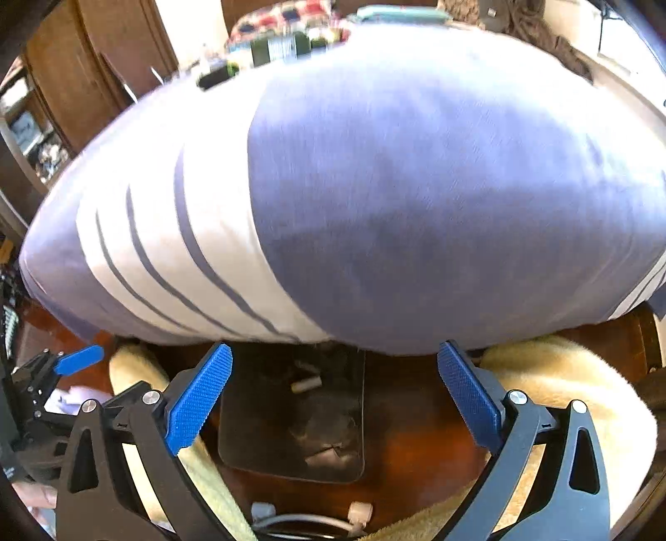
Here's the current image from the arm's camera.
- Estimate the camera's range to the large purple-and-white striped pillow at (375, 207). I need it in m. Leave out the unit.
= 0.116
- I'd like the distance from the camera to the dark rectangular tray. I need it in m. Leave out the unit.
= 0.442
